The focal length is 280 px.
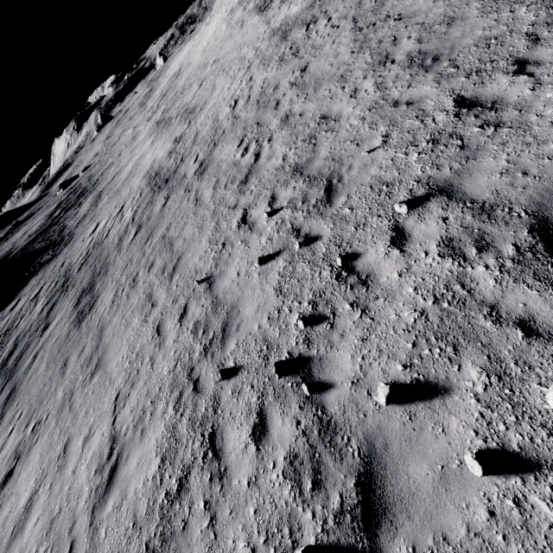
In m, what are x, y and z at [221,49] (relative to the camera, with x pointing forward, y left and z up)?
(26.77, 5.31, 21.96)

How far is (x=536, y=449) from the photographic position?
9.28 feet

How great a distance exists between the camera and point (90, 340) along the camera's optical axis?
416 inches

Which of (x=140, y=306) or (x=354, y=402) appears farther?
(x=140, y=306)

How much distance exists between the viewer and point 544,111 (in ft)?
15.0

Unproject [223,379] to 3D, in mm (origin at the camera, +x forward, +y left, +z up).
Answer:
(5676, 1091, -2120)

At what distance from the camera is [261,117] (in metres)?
11.8

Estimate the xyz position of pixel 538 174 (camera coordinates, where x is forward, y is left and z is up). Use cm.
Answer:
(414, -393, 153)

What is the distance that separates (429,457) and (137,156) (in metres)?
30.6

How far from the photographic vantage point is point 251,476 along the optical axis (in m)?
4.37

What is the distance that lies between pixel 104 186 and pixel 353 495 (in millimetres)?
32878

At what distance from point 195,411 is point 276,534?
2661 millimetres

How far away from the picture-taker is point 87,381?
29.7 ft

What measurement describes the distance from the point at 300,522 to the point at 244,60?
23.4 metres

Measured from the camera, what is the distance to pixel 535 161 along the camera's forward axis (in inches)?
168

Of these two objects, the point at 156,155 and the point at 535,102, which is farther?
the point at 156,155

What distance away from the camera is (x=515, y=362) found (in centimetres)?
326

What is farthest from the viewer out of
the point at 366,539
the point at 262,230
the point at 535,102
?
the point at 262,230

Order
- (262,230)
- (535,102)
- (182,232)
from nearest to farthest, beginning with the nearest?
(535,102) < (262,230) < (182,232)

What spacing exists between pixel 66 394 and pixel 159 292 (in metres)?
4.79

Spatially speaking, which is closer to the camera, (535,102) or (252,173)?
(535,102)

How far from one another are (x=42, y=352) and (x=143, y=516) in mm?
11257

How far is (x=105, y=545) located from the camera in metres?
5.30
